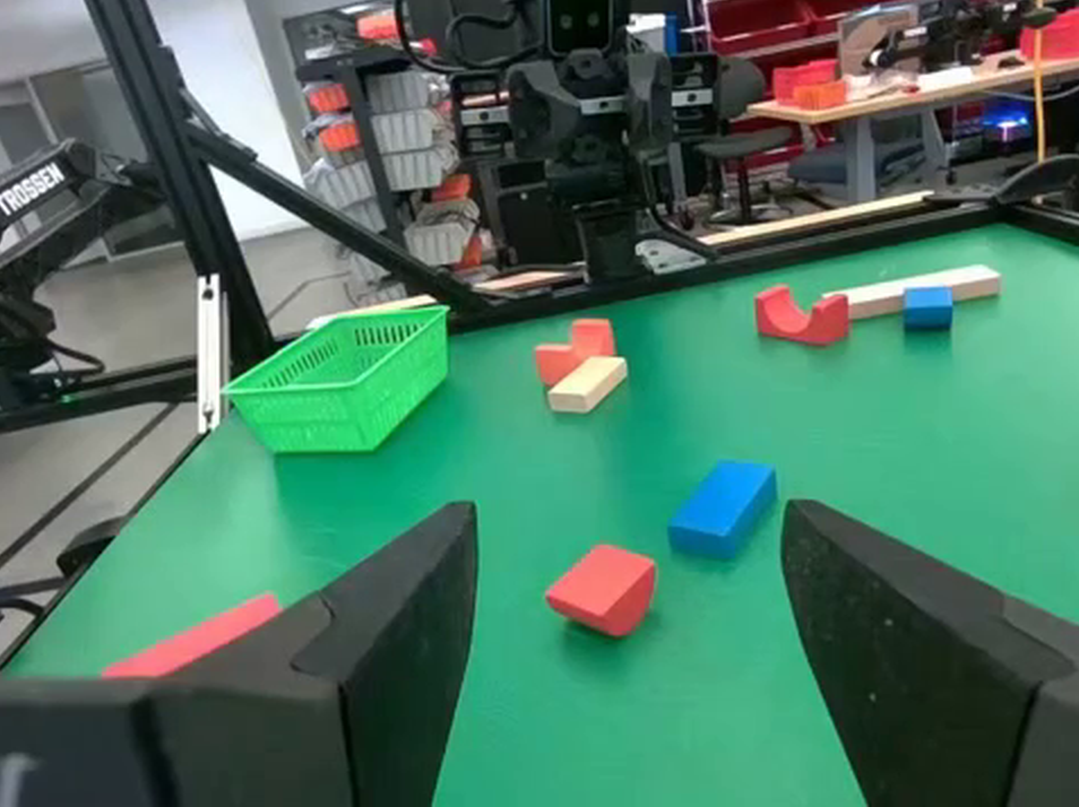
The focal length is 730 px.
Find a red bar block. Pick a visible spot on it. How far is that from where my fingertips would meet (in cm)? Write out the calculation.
Where the fingertips would meet: at (628, 529), depth ≈ 10.9 cm
Red bar block: at (602, 595), depth ≈ 29.0 cm
Forward = object depth - fingertip depth = 29.0 - 10.9 = 18.1 cm
Right of the fingertips ≈ 0.7 cm
Down from the fingertips ≈ 5.7 cm
Total distance = sqrt(forward^2 + right^2 + down^2) = sqrt(18.1^2 + 0.7^2 + 5.7^2) = 19.0 cm
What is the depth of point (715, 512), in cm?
33.7
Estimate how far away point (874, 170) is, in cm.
262.0
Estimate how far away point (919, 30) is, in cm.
229.3
